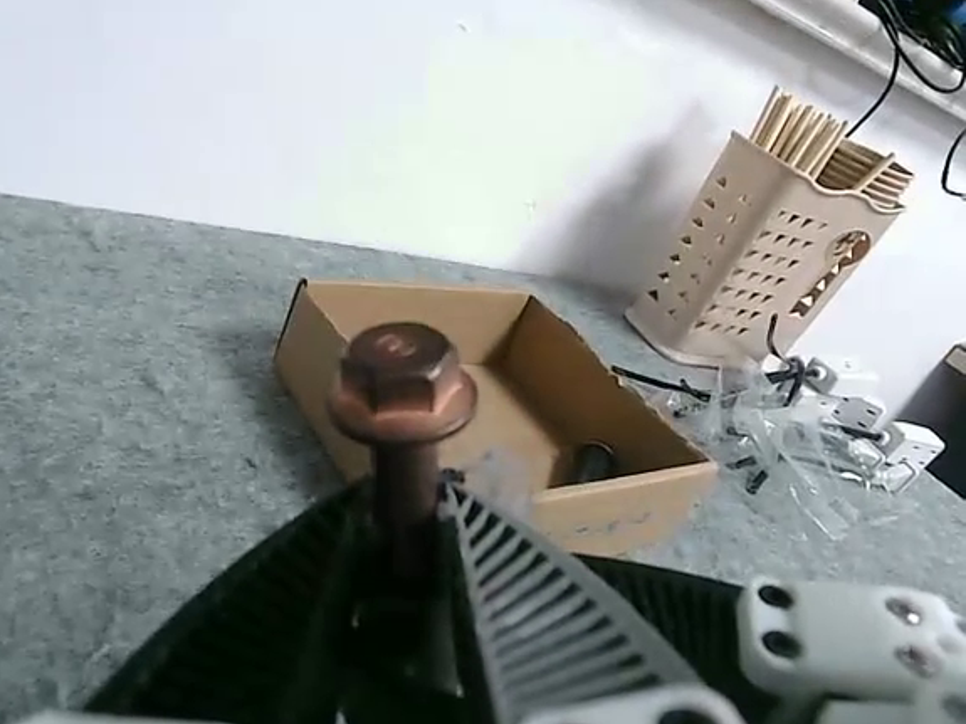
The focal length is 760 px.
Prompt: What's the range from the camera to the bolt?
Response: 4.0in

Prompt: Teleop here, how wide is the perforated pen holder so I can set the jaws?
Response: 5.1in

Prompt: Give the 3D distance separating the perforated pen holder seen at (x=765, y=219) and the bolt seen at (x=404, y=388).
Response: 19.2in

